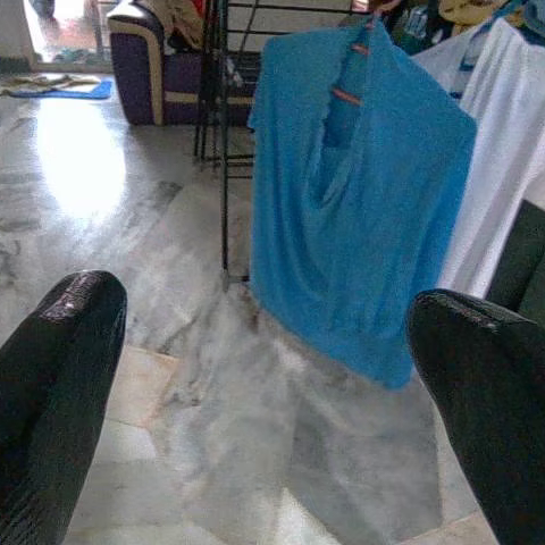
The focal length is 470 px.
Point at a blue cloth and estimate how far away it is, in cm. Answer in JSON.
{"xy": [359, 187], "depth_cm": 75.1}
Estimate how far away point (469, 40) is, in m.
0.683
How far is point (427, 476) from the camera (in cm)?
91.6
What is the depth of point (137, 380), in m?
1.048
